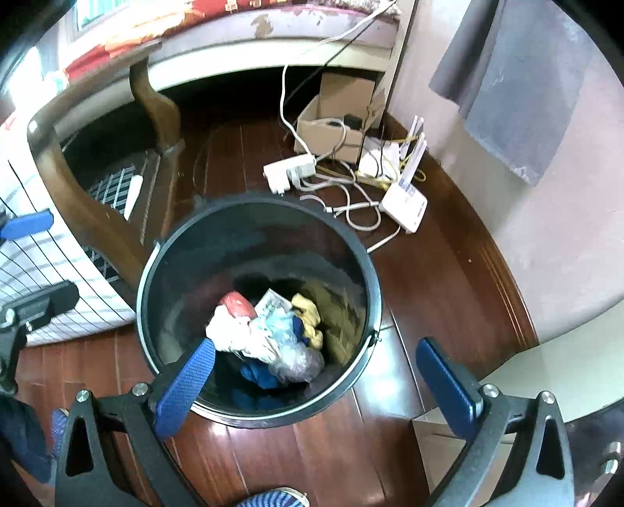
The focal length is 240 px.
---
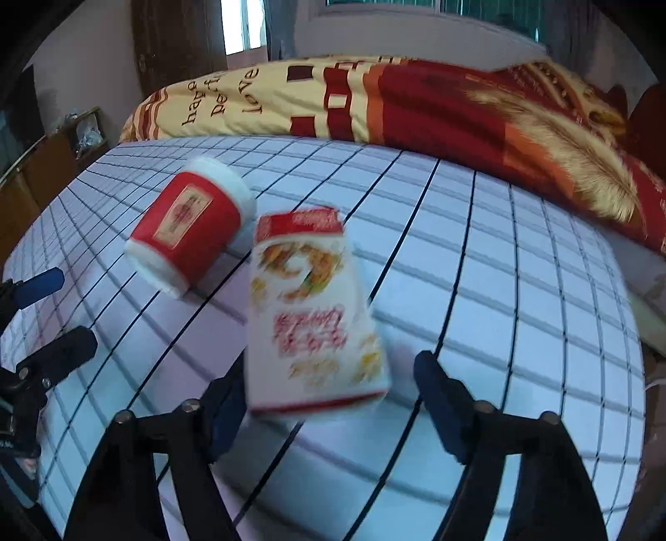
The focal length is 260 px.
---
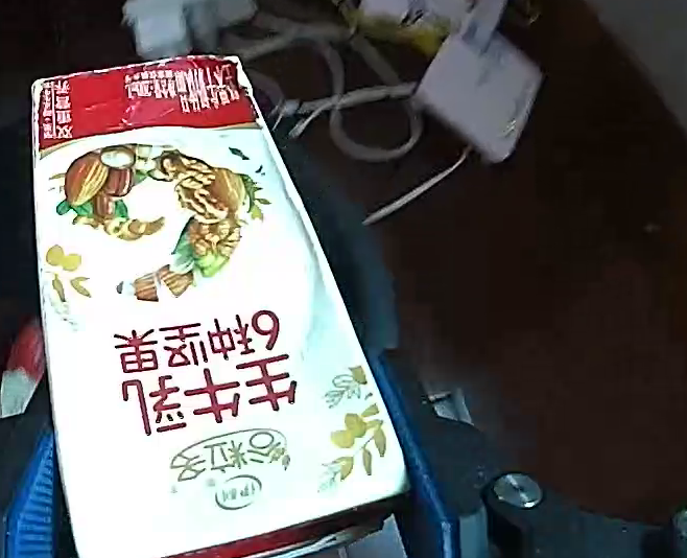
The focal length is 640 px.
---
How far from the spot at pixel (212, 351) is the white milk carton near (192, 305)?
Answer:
Estimated: 9 mm.
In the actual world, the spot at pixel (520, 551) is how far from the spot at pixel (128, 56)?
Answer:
About 655 mm, straight-line.
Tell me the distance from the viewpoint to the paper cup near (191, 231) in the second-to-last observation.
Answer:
Approximately 129 mm.
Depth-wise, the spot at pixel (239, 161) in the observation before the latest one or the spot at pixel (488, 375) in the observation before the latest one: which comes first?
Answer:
Going with the spot at pixel (488, 375) in the observation before the latest one.
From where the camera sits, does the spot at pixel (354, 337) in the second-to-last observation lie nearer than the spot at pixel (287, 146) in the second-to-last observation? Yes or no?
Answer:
yes
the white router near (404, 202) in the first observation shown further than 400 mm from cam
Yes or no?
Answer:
yes
